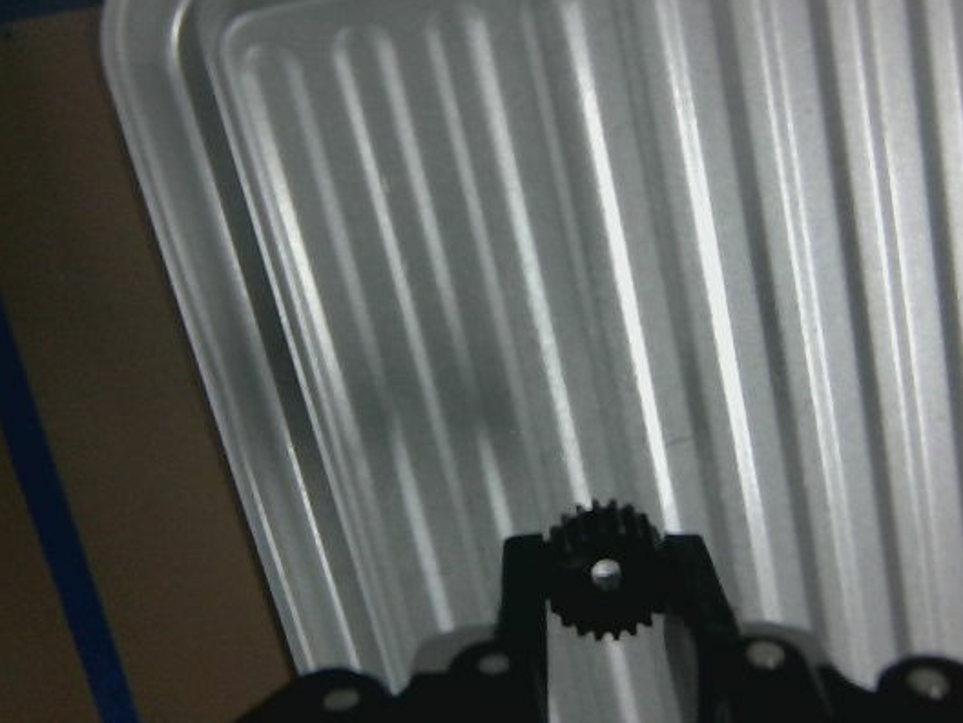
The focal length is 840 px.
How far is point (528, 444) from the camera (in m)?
0.200
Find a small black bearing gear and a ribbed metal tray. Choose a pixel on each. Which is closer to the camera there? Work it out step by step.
Small black bearing gear: at (604, 548), depth ≈ 15.1 cm
Ribbed metal tray: at (571, 174), depth ≈ 18.6 cm
Depths: 15.1 < 18.6
Closer to the camera: small black bearing gear
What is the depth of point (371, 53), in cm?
18.0
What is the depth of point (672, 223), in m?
0.189
